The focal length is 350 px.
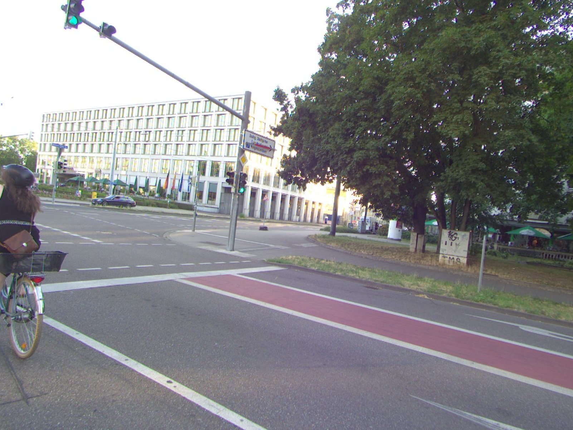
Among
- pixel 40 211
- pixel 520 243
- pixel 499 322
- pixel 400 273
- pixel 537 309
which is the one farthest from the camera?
pixel 520 243

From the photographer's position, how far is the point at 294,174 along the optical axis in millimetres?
18892

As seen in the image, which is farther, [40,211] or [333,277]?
[333,277]

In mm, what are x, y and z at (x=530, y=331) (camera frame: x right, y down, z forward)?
(4960, 2269, 7028)

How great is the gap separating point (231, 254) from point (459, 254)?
990 cm

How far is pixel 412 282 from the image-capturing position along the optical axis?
10.9m

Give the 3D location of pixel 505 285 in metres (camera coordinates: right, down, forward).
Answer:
(8.13, 2.50, 12.89)

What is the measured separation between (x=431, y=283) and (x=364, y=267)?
272 centimetres

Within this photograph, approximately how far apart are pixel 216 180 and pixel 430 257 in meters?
59.3

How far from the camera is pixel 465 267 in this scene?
15.1 m

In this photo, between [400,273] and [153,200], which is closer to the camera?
[400,273]

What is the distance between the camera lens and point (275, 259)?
1307 centimetres

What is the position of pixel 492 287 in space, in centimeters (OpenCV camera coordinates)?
(722, 245, 1218)

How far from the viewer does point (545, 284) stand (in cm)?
1312

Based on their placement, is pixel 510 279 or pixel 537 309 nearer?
pixel 537 309

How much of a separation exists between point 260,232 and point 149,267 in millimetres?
18820

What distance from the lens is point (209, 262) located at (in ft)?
35.9

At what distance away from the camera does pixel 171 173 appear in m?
79.2

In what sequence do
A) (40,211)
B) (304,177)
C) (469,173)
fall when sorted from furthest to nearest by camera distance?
(304,177), (469,173), (40,211)

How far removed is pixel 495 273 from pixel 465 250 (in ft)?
4.85

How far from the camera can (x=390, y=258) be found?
16.5 m

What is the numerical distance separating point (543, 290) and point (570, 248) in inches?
1474

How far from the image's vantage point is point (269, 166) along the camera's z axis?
77641 mm
